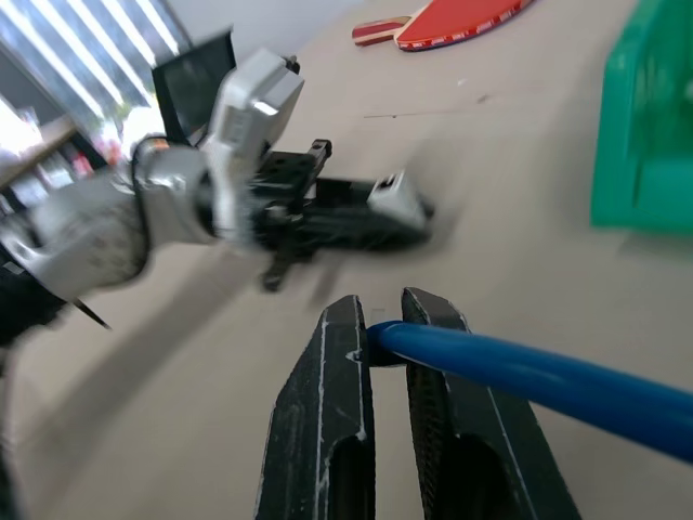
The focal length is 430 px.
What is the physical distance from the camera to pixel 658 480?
0.399ft

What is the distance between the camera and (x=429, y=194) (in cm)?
27.2

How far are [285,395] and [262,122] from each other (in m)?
0.180

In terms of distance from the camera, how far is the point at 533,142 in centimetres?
26.0

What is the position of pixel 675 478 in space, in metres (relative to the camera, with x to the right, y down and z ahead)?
(0.095, 0.062, 0.121)

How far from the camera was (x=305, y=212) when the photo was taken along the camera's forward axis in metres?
0.247

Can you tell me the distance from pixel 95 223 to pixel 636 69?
0.281m

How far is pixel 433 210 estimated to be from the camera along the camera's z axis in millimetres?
254

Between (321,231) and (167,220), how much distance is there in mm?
101

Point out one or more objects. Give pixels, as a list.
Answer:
- blue cable (519, 374)

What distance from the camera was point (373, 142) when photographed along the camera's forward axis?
36.2 centimetres

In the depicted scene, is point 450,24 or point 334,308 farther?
point 450,24

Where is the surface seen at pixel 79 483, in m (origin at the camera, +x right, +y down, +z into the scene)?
(-0.148, 0.127, 0.239)

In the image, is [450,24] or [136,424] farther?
[450,24]

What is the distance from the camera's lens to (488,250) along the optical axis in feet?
0.708

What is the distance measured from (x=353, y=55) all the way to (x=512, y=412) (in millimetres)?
614

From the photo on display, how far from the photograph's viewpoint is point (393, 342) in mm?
74

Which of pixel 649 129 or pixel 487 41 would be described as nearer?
pixel 649 129
